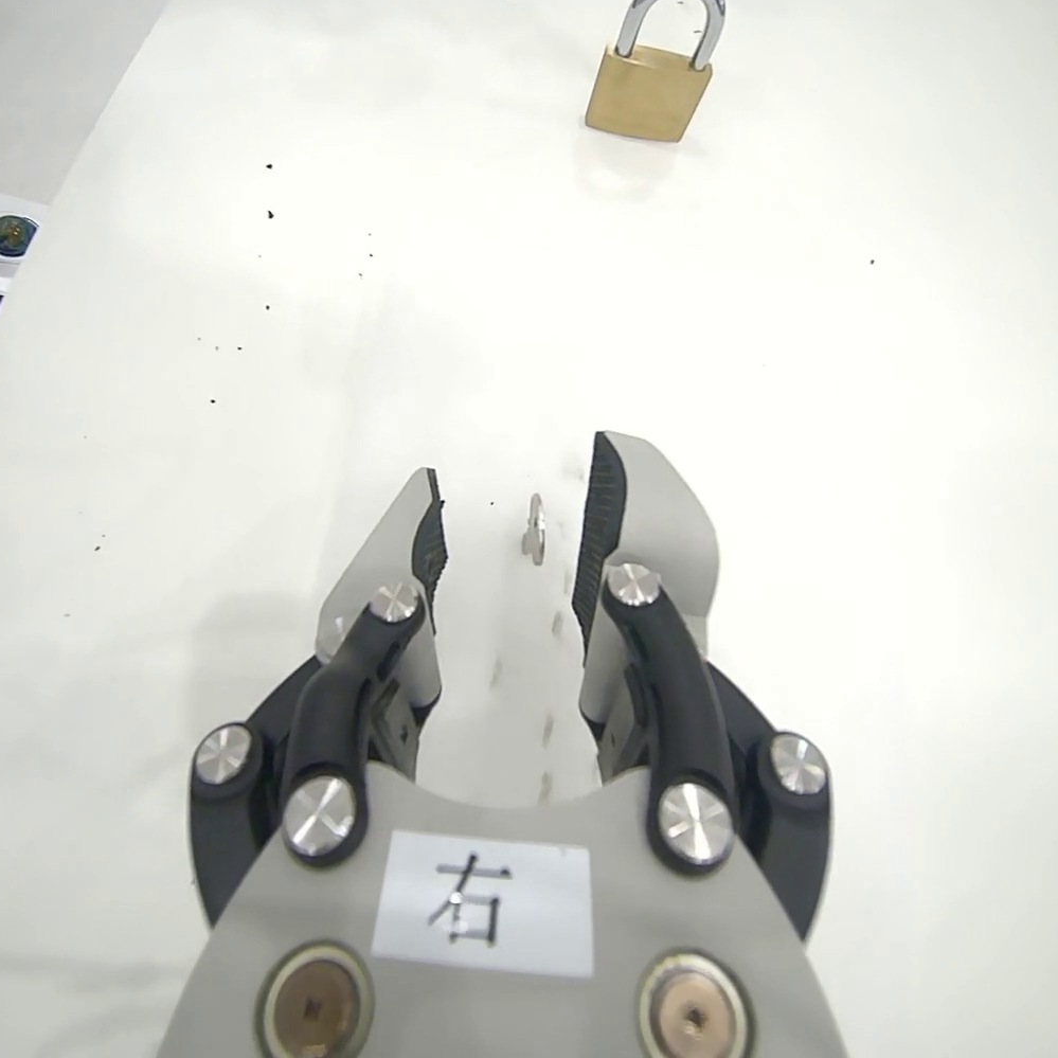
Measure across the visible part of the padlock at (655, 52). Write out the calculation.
Real span ≈ 3.9 cm
Opposite edges: (616, 40), (710, 69)
Span in the image = √((710 − 616)² + (69 − 40)²) = 98 px
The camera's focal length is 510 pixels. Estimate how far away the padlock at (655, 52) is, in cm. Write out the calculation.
Depth = focal length × real span / span in the image = 510 × 3.9 / 98 = 20.3 cm
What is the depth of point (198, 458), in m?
0.163
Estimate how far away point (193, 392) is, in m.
0.169
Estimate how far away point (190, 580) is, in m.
0.152
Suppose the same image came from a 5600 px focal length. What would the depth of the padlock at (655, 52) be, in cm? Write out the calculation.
Depth = focal length × real span / span in the image = 5600 × 3.9 / 98 = 222.9 cm
